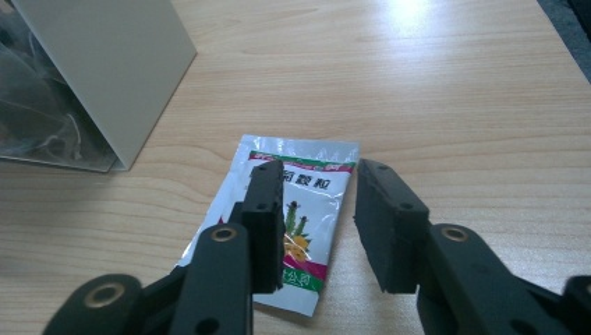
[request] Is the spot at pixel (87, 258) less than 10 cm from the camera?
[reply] No
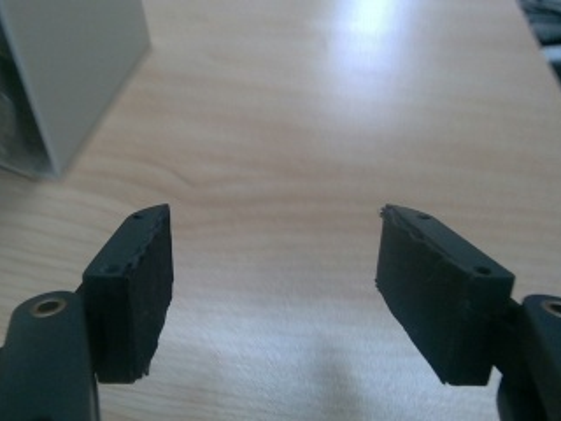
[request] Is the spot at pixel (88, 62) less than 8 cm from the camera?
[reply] No
